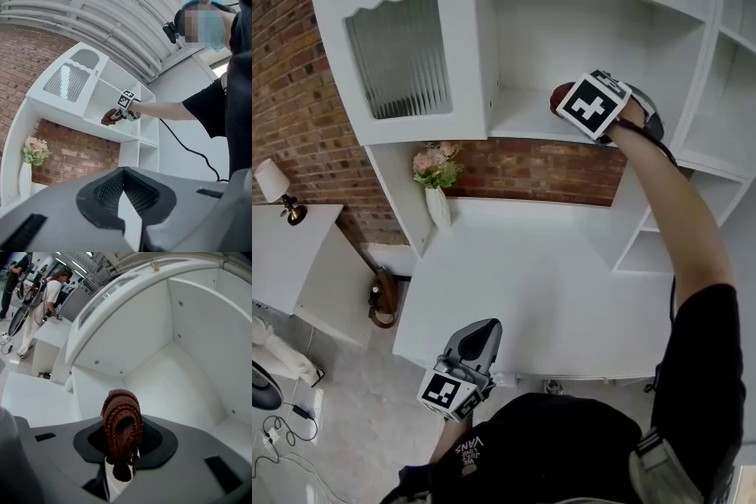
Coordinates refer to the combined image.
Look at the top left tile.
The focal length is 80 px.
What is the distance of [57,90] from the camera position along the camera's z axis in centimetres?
31.4

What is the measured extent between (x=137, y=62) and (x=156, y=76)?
0.46 m

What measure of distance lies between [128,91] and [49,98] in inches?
15.27

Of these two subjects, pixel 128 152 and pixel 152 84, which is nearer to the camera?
pixel 128 152

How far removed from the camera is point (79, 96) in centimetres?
37.6

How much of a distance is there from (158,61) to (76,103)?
1.75 m

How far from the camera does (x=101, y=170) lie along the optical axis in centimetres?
66.0

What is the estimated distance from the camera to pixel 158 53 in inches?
49.88

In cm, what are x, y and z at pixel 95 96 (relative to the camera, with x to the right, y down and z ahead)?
(-26.8, -25.7, 67.2)

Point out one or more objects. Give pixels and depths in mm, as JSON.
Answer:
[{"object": "cloth", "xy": [108, 119], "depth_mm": 502}]

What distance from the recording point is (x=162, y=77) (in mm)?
1474

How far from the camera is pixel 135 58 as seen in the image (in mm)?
1092

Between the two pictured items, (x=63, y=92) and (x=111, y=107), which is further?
(x=111, y=107)

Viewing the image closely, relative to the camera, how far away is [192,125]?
0.84 m

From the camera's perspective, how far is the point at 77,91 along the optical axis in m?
0.38

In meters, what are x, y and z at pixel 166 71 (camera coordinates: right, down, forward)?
(0.843, -1.124, 1.432)

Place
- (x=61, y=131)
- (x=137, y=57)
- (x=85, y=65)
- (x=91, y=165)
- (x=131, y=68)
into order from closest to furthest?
(x=85, y=65)
(x=61, y=131)
(x=91, y=165)
(x=137, y=57)
(x=131, y=68)

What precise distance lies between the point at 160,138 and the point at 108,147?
2.524ft
